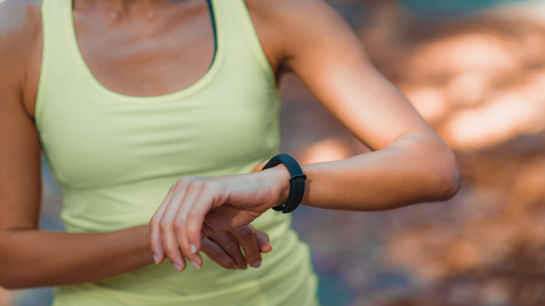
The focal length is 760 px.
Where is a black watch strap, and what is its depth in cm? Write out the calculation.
Pixel: (292, 181)
Edges: (285, 153), (294, 209)
Span in pixels = √((294 - 285)² + (209 - 153)²) = 57 px
True span ≈ 6.0 cm
Depth = focal length · true span / span in pixels = 760 · 6.0 / 57 = 80.0 cm
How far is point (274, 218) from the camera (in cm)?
96.1
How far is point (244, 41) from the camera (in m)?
0.92
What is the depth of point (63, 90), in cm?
87.8
